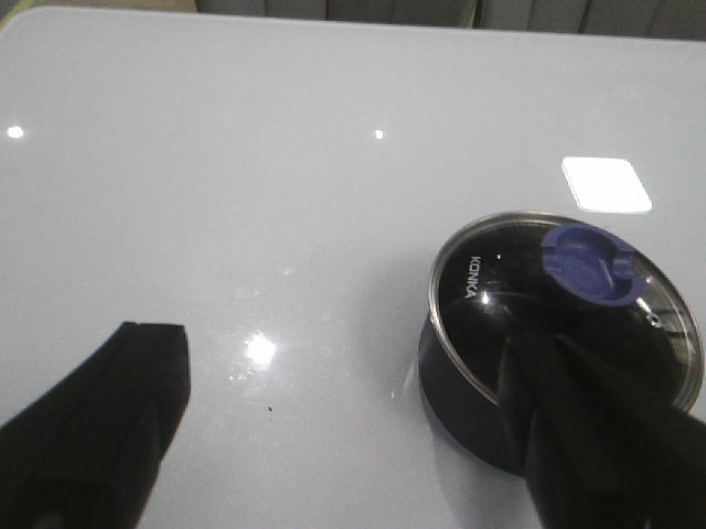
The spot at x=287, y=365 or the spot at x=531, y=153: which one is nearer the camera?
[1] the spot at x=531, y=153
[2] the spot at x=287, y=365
2

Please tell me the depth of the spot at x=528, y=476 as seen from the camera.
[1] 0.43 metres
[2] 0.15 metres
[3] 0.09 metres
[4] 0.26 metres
3

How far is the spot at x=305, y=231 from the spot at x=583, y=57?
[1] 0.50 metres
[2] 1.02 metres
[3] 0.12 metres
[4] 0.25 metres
1

